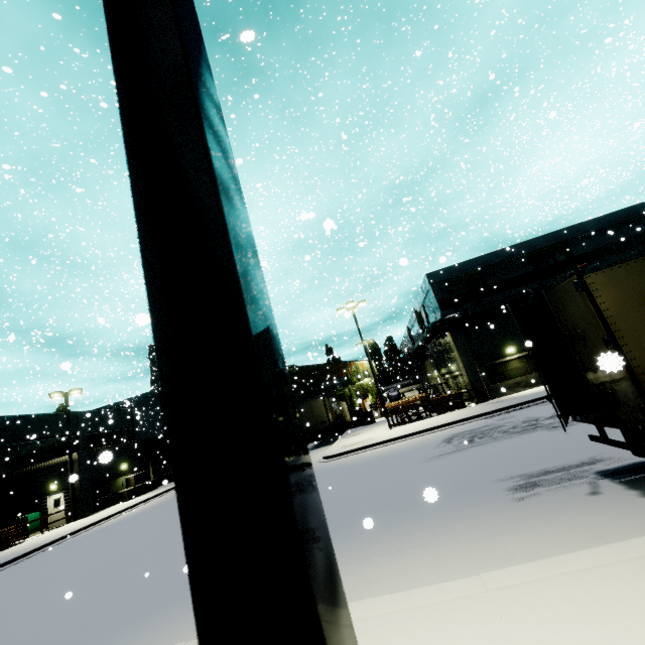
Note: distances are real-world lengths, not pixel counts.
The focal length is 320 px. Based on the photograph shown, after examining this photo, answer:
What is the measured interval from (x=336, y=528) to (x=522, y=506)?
172 inches

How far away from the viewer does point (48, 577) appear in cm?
1164

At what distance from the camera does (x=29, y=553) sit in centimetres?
1700

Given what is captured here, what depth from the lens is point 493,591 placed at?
12.9 ft

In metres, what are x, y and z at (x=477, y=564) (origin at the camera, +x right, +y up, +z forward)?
(2.40, -3.76, 5.00)

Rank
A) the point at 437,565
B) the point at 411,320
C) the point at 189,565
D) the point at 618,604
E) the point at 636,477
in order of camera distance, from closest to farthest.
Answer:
the point at 189,565
the point at 618,604
the point at 437,565
the point at 636,477
the point at 411,320

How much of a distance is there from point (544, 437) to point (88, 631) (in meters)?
13.2

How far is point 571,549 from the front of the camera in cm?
470

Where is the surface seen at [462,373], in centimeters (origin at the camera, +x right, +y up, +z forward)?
(1174, -428, 2712)

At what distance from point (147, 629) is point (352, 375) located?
3846cm

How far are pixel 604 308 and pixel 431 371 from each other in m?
37.4

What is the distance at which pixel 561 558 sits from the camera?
4070mm

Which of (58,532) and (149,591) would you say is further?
(58,532)

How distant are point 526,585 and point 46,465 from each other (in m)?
34.6

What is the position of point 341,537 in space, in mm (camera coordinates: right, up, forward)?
(437, -5048, 7566)

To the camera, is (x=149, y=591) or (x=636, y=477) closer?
(x=636, y=477)

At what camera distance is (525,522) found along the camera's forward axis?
5820mm

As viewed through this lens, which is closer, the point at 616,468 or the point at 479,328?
the point at 616,468

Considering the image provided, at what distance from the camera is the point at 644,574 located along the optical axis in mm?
3482

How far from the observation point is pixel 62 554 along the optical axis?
49.1 ft

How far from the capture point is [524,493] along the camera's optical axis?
706 centimetres

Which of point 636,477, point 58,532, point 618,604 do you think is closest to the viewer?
point 618,604

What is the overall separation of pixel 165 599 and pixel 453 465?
8772 millimetres
